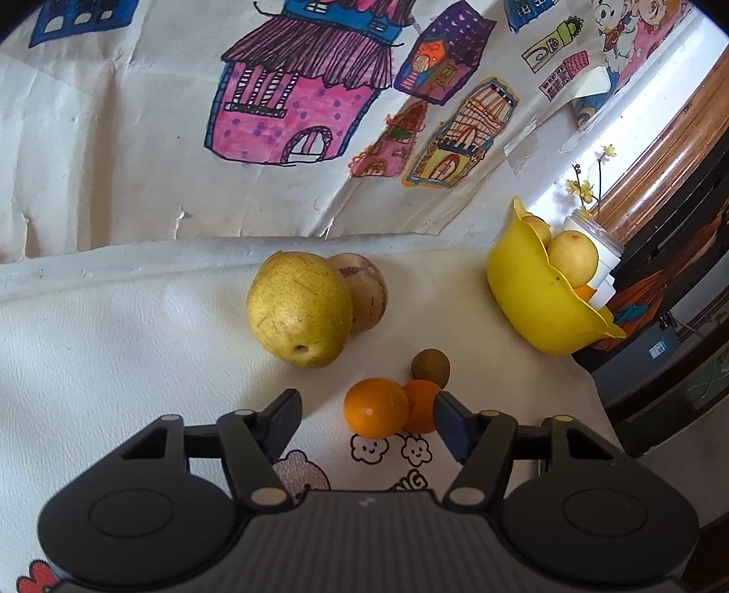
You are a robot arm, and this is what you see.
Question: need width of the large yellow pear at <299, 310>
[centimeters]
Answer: Approximately 5.3 centimeters.

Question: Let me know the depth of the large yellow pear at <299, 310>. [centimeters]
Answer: Approximately 14.8 centimeters.

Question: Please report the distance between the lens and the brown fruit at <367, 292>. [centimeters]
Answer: Approximately 19.9 centimeters.

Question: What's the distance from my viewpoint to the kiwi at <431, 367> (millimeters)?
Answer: Approximately 217 millimeters.

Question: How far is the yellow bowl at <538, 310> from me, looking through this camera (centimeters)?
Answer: Approximately 33.0 centimeters.

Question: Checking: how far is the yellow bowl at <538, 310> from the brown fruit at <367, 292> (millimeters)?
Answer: Approximately 226 millimeters.

